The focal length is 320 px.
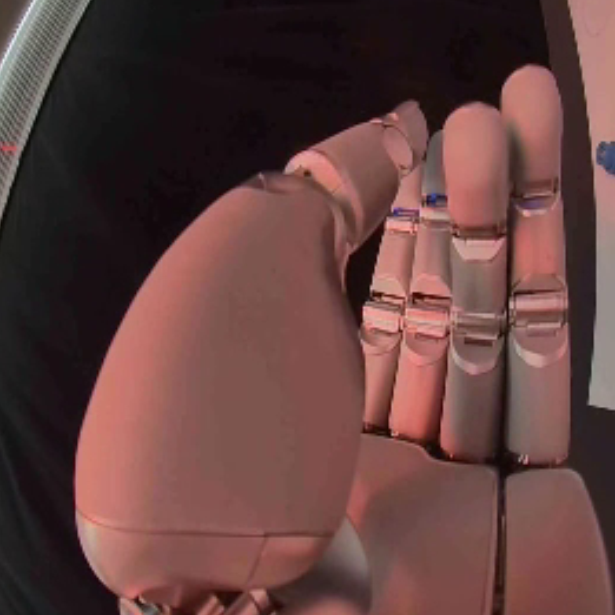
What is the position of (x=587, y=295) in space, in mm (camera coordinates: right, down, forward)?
(247, 2, 215)

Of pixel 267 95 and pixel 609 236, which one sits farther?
pixel 267 95

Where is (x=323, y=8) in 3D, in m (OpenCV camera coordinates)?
(0.035, -0.603, 0.654)

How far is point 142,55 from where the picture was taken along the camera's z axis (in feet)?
2.597

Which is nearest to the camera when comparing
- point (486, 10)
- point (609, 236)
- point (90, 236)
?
point (609, 236)

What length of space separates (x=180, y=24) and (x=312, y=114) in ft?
1.830

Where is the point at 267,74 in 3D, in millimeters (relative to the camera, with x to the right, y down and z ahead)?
(-101, -440, 666)

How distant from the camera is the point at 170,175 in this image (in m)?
0.696

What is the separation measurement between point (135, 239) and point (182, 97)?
31.9 centimetres

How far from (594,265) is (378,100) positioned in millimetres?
523

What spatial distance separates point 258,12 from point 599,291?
2.932 feet

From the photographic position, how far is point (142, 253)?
27.25 inches

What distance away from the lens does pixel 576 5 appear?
0.198 meters

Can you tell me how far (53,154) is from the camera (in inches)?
32.95

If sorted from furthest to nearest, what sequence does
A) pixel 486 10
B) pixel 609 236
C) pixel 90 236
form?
pixel 90 236 > pixel 486 10 > pixel 609 236

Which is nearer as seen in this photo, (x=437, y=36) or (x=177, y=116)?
(x=437, y=36)

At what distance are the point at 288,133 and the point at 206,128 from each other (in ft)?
0.706

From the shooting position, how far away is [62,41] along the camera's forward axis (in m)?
0.927

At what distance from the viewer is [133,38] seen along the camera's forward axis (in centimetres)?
82.1

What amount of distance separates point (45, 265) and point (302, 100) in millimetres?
842

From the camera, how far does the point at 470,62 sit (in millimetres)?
563

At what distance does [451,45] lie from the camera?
1.886ft

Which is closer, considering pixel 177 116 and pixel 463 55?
pixel 463 55
